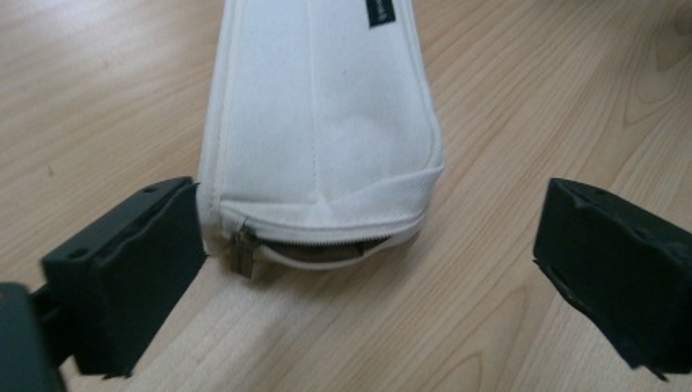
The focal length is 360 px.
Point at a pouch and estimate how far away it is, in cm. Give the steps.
Pixel: (320, 165)
Edge pixels: (204, 138), (439, 138)
Span in the image = 439 − 204 = 235 px
True span ≈ 9.3 cm
Distance = focal length × true span / span in the image = 360 × 9.3 / 235 = 14.2 cm
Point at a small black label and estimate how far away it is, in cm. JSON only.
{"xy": [385, 18], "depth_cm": 16.3}
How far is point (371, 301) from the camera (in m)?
0.157
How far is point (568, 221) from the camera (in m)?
0.081
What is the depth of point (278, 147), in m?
0.137
